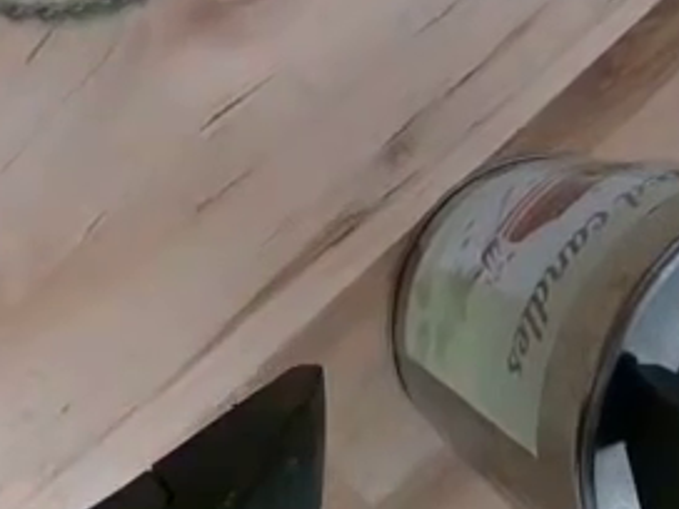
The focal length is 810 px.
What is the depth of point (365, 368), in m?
0.18
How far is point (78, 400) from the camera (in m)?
0.16
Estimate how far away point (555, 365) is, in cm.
10.7
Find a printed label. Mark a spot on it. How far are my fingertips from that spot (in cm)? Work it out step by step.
Where the fingertips would meet: pixel (485, 397), depth ~ 10.9 cm
Printed label: pixel (532, 228), depth ~ 13.1 cm
Forward = object depth - fingertip depth = 13.1 - 10.9 = 2.2 cm
Right of the fingertips ~ 1.0 cm
Down from the fingertips ~ -2.4 cm
Straight-line distance = sqrt(forward**2 + right**2 + down**2) = sqrt(2.2**2 + 1.0**2 + (-2.4)**2) = 3.4 cm
